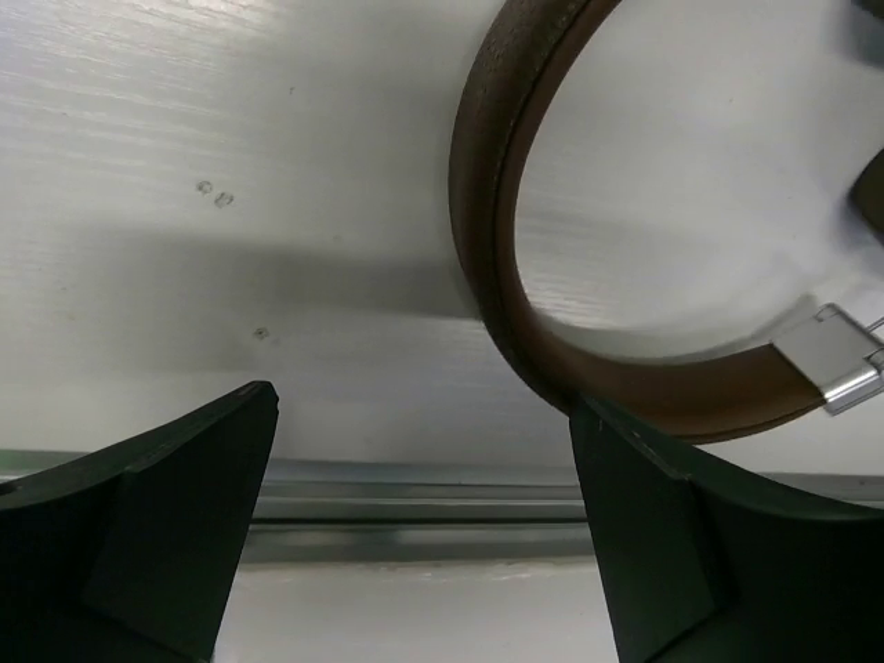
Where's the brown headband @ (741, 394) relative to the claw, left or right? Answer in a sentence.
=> Compared with the jaws, the brown headband @ (741, 394) is off to the right.
